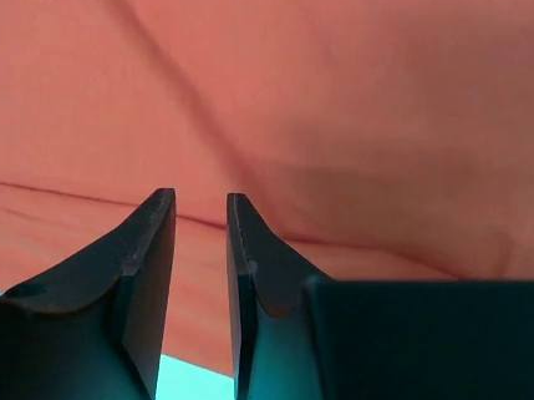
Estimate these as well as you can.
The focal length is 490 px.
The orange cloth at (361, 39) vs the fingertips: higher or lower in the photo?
Higher.
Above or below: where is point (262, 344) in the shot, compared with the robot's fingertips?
Below.
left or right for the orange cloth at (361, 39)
Right.
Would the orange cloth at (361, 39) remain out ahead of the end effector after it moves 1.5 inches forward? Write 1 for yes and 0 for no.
1
